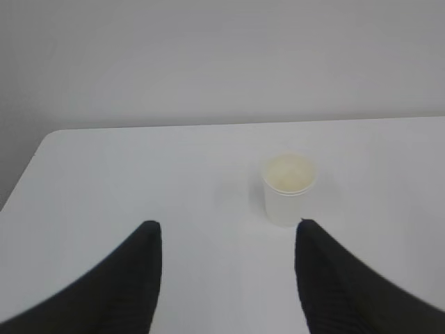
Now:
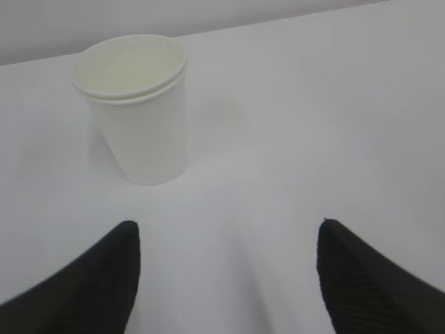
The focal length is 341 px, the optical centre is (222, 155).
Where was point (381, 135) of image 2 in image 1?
[422, 228]
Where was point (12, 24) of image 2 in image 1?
[206, 98]
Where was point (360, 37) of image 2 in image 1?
[434, 147]
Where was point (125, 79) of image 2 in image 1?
[281, 170]
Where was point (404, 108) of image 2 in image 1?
[444, 213]
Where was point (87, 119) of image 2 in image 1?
[247, 173]
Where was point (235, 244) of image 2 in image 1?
hidden
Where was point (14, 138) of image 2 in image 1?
[209, 177]
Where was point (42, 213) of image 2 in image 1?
[227, 226]
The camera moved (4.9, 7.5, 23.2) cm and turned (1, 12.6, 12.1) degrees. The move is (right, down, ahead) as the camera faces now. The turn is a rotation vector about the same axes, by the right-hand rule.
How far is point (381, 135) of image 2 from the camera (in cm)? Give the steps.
Match in image 1: (422, 228)
Lens distortion: small
Without the rotation = (422, 228) rotated by (-1, -12.6, -12.1) degrees = (342, 195)
Disparity in y = 195 - 135 = 60 px
Pixels from centre = 195 - 155 = 40 px
Depth = (focal length · move down - pixels from centre · move ahead) / disparity = (341 · 7.5 - 40 · 23.2) / 60 = (2557.5 - 928) / 60 = 1629.5 / 60 = 27.2 cm
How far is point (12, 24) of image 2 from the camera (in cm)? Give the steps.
Match in image 1: (206, 98)
Lens distortion: small
Without the rotation = (206, 98) rotated by (-1, -12.6, -12.1) degrees = (118, 115)
Disparity in x = 118 - 12 = 106 px
Pixels from centre = 118 - 222 = -104 px
Depth = (focal length · move right - pixels from centre · move ahead) / disparity = (341 · 4.9 - (-104) · 23.2) / 106 = (1670.9 - (-2412.8)) / 106 = 4083.7 / 106 = 38.5 cm
